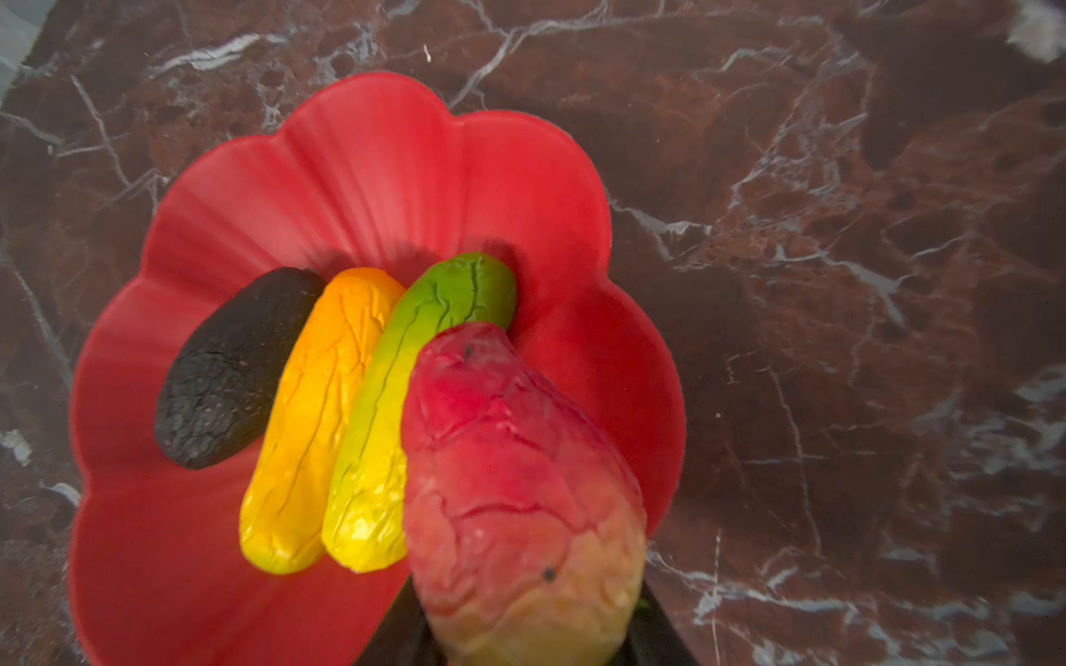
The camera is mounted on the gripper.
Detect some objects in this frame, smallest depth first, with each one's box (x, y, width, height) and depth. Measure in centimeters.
green yellow cucumber: [322, 253, 195, 319]; 13.1 cm
orange yellow cucumber: [239, 268, 165, 306]; 14.6 cm
black avocado: [155, 268, 170, 201]; 15.5 cm
red plastic bowl: [68, 74, 617, 592]; 17.8 cm

